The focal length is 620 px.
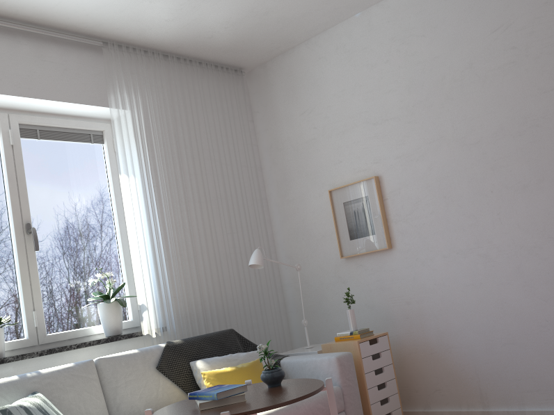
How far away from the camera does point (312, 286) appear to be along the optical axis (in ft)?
15.8

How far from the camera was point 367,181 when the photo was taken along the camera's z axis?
4.40 metres

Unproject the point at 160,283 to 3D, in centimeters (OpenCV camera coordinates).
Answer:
(-77, 51, 410)

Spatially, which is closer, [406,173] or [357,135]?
[406,173]

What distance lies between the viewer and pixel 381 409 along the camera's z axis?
3833 millimetres

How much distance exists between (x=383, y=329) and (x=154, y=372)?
5.51 ft

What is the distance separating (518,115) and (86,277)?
115 inches

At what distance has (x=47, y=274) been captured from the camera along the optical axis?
3.92m

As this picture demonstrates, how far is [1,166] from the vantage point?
3878 millimetres

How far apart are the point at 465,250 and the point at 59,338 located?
8.58ft

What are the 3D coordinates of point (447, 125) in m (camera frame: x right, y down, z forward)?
(1.12, -0.54, 4.01)

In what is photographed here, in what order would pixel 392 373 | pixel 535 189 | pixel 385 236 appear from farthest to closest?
pixel 385 236, pixel 392 373, pixel 535 189

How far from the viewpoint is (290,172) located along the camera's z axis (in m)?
4.96

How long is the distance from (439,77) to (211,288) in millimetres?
2135

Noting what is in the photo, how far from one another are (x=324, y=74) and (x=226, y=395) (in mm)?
3155

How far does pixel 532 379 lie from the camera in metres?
3.64

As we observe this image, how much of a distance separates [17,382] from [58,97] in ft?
5.92

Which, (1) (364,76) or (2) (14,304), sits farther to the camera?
(1) (364,76)

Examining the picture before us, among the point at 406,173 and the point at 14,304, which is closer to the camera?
the point at 14,304

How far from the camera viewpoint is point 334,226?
466cm

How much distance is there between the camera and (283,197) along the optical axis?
5.02 metres

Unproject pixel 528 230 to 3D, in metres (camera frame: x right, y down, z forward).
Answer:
(1.51, 0.14, 3.65)

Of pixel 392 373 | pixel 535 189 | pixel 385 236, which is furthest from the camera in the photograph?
pixel 385 236
